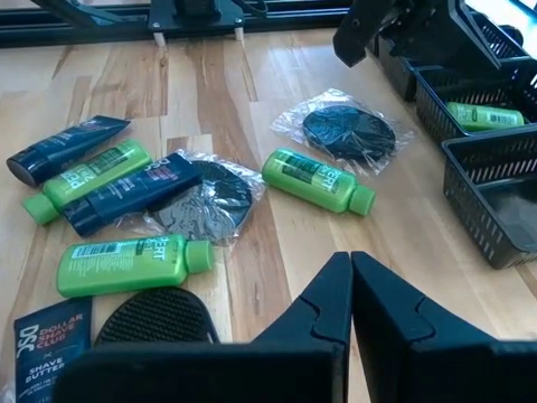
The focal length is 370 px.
Q1. How far does the barcode @ (87, 251) sit from the small green bottle @ (478, 118) in meters?
A1. about 0.369 meters

Q2. how wide the green Pert bottle @ (128, 264) is in meters?
A2. about 0.035 meters

Q3. Compute the depth of the green Pert bottle @ (128, 264) in camera coordinates. Measure in meters.
A3. about 0.243 meters

Q4. Which is farther away in this picture, the small green bottle @ (478, 118) or the barcode @ (87, 251)?
A4. the small green bottle

